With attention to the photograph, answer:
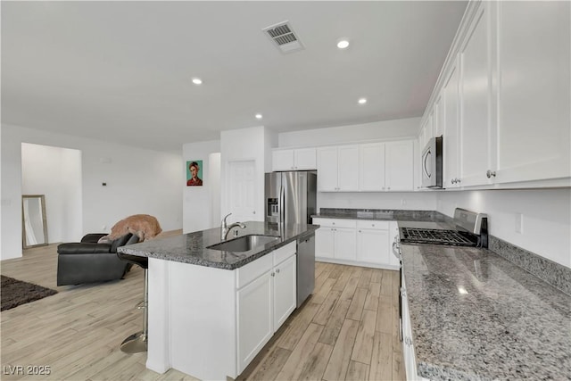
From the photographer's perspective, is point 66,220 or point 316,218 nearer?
point 316,218

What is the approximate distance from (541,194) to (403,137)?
306cm

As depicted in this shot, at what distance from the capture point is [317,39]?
2107 mm

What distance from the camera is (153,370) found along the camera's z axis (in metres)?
1.75

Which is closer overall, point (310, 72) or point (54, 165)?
point (310, 72)

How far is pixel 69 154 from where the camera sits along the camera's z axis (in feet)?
19.4

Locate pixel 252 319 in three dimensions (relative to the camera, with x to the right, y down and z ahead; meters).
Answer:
(-0.24, 0.95, 1.73)

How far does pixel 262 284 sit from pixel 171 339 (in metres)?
0.78

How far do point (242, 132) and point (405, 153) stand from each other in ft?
10.6

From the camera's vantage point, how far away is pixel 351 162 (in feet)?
14.5

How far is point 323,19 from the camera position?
1.86 metres

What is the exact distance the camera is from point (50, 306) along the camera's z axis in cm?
274

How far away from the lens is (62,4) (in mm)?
1710

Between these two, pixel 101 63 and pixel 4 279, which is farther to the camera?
pixel 4 279

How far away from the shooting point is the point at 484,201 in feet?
6.46

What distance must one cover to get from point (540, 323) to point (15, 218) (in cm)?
729

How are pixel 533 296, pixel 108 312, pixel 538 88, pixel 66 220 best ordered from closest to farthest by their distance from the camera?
pixel 538 88
pixel 533 296
pixel 108 312
pixel 66 220

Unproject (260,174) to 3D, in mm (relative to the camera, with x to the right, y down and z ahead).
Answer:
(-525, -332, 4836)

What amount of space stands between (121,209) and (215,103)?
16.2 ft

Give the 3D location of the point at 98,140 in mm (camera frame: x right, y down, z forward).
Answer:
(-4790, -1280, 6000)

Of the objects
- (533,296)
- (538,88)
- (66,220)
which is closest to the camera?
(538,88)

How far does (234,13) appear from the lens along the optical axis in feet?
5.90

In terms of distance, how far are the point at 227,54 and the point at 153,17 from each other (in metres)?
0.68
